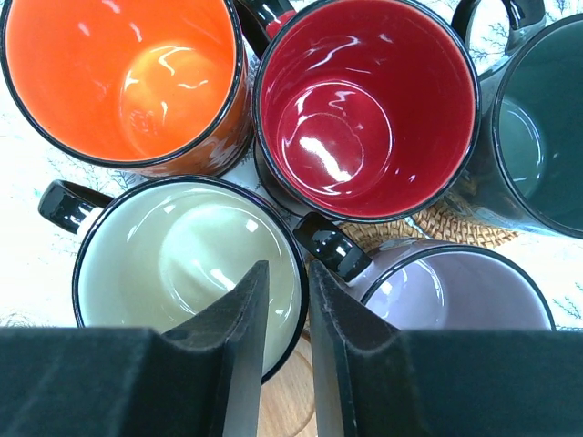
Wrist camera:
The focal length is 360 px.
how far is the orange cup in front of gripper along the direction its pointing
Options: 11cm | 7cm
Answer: 11cm
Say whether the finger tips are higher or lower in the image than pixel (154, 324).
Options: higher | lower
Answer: higher
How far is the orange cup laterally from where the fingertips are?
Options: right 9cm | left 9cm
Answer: left 9cm
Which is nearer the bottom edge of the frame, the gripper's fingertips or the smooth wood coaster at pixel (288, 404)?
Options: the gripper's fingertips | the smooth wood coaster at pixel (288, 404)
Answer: the smooth wood coaster at pixel (288, 404)
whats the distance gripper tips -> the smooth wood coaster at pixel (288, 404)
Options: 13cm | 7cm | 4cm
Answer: 13cm
